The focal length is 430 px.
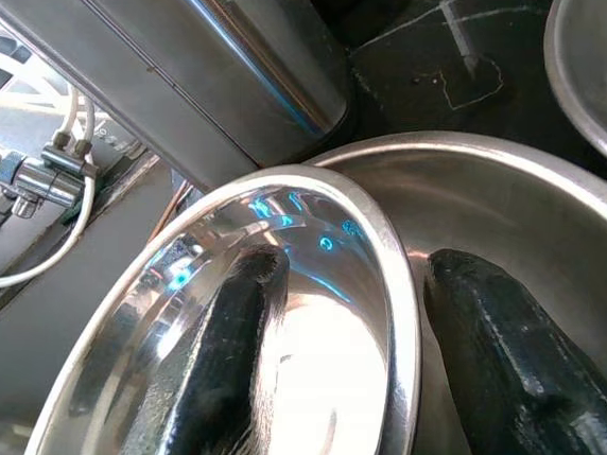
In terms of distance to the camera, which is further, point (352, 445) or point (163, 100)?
point (163, 100)

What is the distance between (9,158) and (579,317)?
1.123 ft

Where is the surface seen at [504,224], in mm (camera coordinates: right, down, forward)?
(63, -1, 128)

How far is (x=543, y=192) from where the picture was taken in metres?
0.107

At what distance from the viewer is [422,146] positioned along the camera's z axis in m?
0.133

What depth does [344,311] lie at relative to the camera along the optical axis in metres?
0.145

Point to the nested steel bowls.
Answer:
(294, 331)

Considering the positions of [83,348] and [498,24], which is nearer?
[83,348]

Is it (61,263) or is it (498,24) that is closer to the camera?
(498,24)

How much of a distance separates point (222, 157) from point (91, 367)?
0.121 metres

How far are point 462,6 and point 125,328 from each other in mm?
234

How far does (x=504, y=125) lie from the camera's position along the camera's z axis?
157 mm

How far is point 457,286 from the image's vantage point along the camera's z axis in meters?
0.079

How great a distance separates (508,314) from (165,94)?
7.48 inches

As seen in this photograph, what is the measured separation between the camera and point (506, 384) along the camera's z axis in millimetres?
61

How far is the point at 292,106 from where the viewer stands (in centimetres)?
21.9

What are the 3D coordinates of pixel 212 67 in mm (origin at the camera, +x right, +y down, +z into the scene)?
(-43, -76, 200)

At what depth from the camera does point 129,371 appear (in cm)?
16.4
